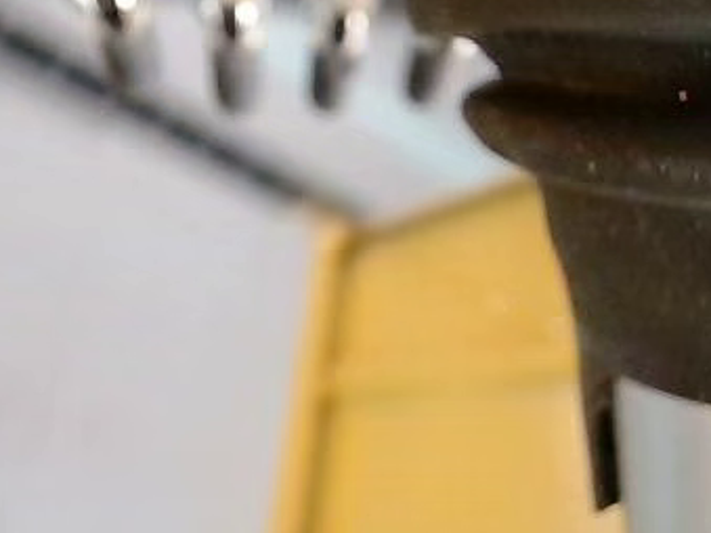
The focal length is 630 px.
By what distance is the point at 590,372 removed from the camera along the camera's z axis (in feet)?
0.289

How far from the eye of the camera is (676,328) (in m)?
0.071

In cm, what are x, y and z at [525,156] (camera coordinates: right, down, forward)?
(1.7, -1.1, 6.8)

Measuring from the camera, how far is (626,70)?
5.9 centimetres

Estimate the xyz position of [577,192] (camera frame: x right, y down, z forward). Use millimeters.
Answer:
(22, -8, 70)

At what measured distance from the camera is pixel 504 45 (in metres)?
0.066

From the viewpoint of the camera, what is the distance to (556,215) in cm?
7.6

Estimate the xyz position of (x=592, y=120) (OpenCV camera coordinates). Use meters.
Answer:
(0.021, -0.013, 0.061)

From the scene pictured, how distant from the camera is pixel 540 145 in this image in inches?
2.57

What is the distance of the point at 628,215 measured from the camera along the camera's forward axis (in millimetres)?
69

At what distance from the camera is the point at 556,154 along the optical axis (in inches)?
2.51

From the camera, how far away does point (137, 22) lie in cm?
15.9
